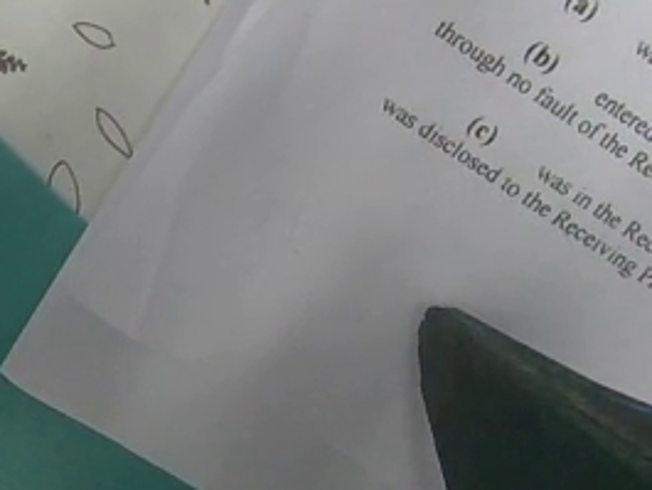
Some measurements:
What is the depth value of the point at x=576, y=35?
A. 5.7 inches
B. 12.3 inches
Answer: A
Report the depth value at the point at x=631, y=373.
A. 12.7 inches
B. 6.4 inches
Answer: B
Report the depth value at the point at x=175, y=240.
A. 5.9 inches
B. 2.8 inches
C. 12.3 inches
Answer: A
